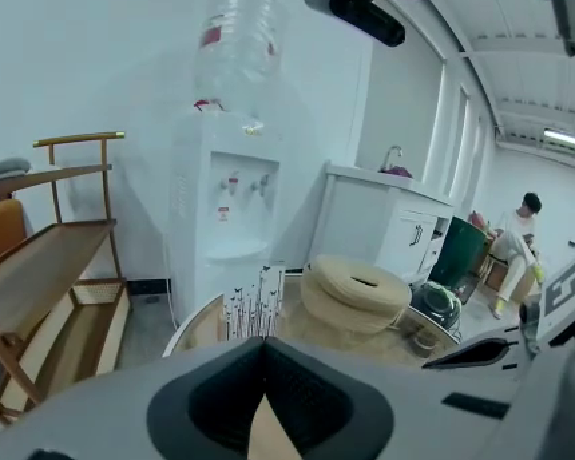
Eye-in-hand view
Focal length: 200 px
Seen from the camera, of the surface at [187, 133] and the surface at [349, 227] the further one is the surface at [349, 227].
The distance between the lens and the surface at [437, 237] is 134.9 centimetres.
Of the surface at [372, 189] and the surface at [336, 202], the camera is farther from the surface at [336, 202].
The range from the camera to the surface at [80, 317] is 59.1 centimetres.
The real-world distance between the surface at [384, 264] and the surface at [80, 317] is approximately 148.1 centimetres.
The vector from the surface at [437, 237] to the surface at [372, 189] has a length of 84.8 centimetres.
